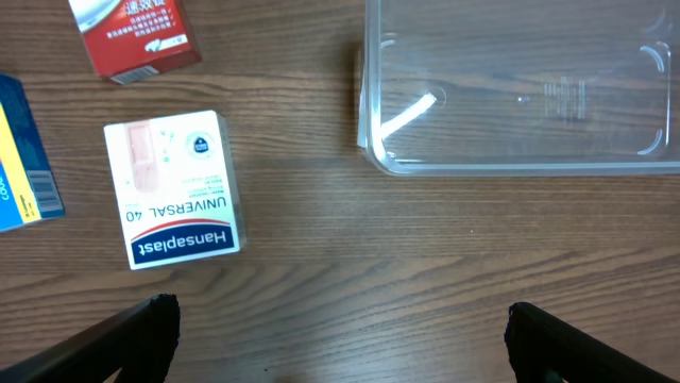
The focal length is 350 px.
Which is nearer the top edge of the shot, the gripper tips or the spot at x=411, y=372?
the gripper tips
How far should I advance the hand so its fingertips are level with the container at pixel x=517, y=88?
about 250 mm
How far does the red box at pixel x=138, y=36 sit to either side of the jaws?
left 148 mm
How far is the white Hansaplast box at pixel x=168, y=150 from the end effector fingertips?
about 210 mm
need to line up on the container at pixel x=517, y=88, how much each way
right 160 mm / up 20 mm
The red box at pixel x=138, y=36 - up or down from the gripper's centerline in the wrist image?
up
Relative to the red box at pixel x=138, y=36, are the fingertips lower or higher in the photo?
lower
